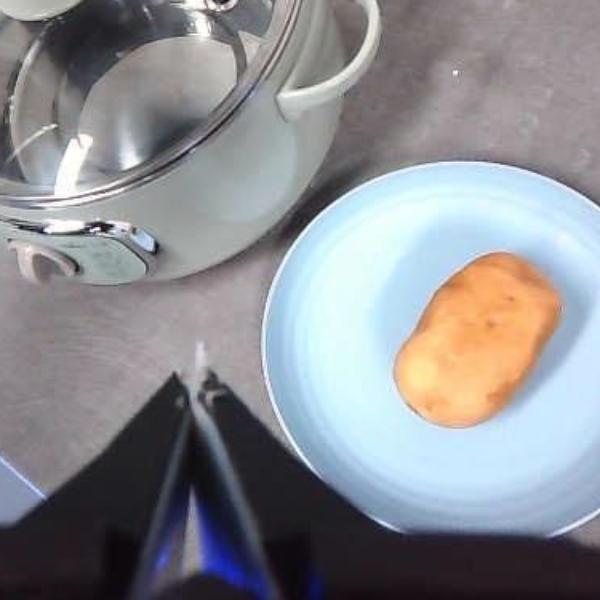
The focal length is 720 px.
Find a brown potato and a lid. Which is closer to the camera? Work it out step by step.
Brown potato: at (482, 332), depth ≈ 33.9 cm
Lid: at (88, 18), depth ≈ 48.6 cm
Compare the depths: 33.9 < 48.6
Closer: brown potato
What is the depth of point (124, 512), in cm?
8.2
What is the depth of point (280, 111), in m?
0.351
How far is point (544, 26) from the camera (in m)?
0.442
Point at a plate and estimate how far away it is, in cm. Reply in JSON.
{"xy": [540, 468], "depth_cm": 35.9}
